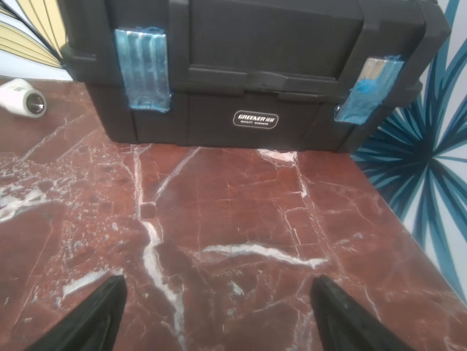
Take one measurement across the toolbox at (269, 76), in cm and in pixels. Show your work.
Actual size ≈ 38.4 cm
Edges: (72, 76), (420, 76)
Apparent size = 420 - 72 = 348 px
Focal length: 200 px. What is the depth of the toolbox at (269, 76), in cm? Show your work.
Depth = focal length × actual size / apparent size = 200 × 38.4 / 348 = 22.1 cm
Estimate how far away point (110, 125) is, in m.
0.256
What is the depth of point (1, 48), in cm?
35.6
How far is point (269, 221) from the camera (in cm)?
23.0
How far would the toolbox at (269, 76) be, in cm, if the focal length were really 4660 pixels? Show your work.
Depth = focal length × actual size / apparent size = 4660 × 38.4 / 348 = 514.2 cm
